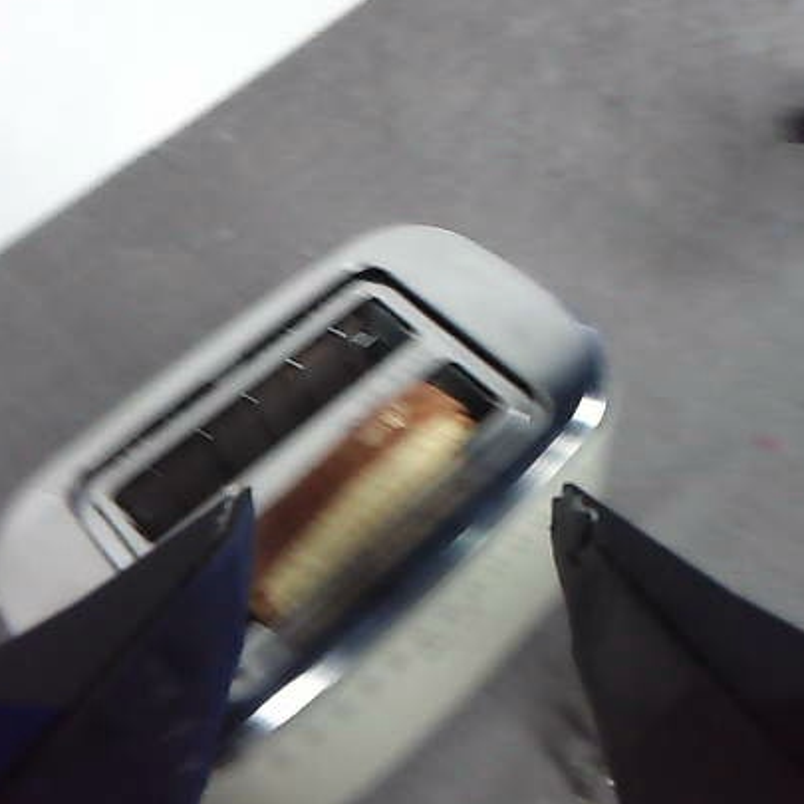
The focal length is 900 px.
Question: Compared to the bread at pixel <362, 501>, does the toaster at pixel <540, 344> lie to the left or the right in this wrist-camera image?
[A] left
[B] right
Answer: [B]

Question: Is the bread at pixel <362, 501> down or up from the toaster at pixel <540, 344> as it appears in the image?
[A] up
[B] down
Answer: [B]

